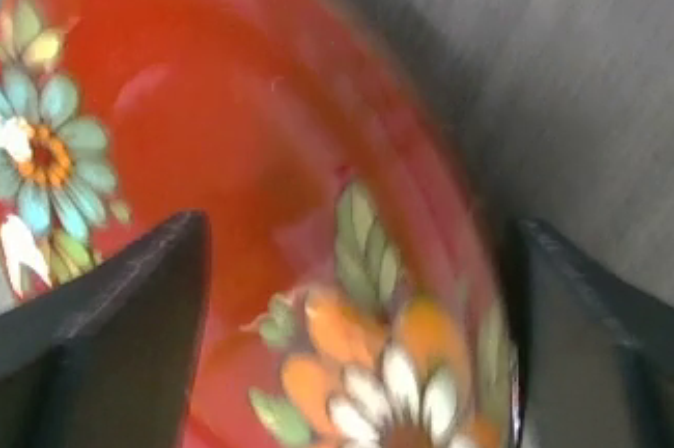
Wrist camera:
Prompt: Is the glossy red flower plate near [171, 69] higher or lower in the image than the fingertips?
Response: Higher

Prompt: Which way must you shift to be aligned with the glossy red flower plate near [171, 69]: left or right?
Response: Left

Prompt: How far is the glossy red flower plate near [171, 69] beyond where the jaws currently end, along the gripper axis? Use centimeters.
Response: 3.4cm

